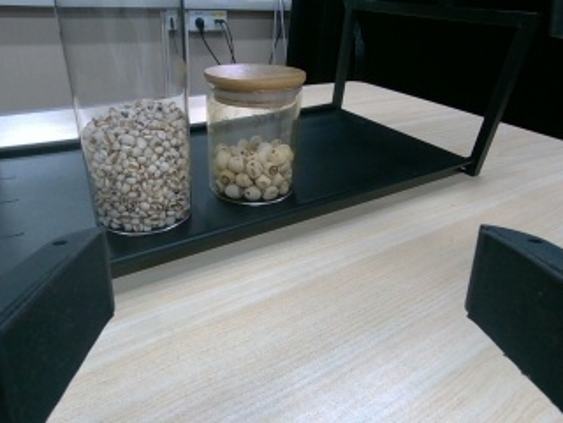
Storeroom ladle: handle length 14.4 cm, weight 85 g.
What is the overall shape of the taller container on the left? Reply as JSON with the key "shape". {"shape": "cylinder"}
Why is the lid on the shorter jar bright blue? It isn't blue; it's light brown.
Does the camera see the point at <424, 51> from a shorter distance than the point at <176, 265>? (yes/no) No.
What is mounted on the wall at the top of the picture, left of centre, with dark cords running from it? It is a power socket with cables plugged in.
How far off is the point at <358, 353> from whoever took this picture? Roughly 0.186 m.
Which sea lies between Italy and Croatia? The Adriatic Sea lies between Italy and Croatia.
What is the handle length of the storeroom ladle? 14.4 cm
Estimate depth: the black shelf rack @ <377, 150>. Roughly 0.422 m.
